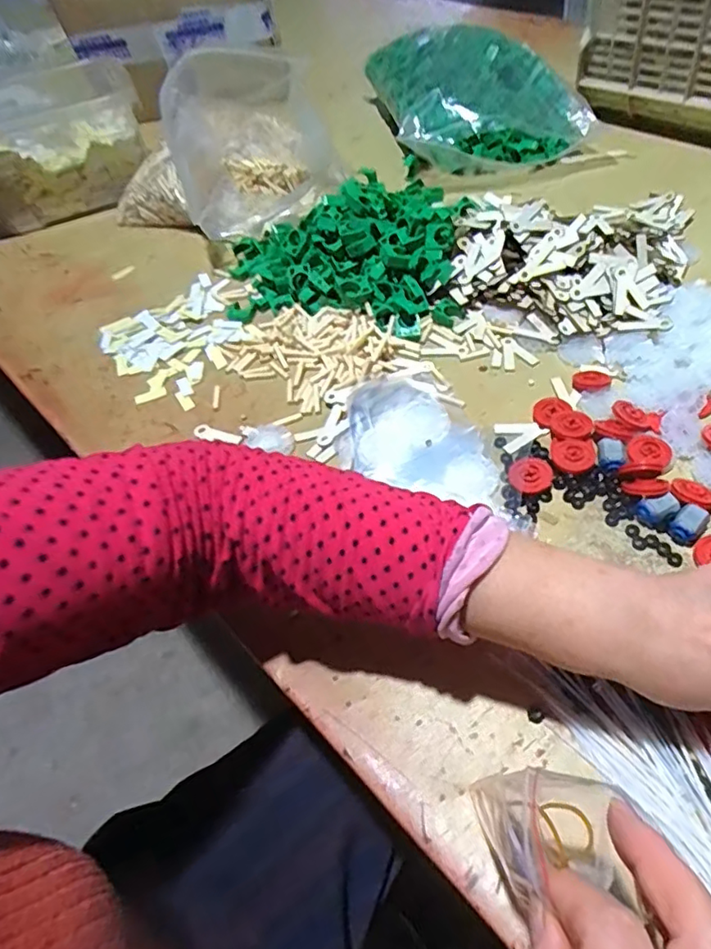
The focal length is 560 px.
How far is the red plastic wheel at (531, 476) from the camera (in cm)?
42.8
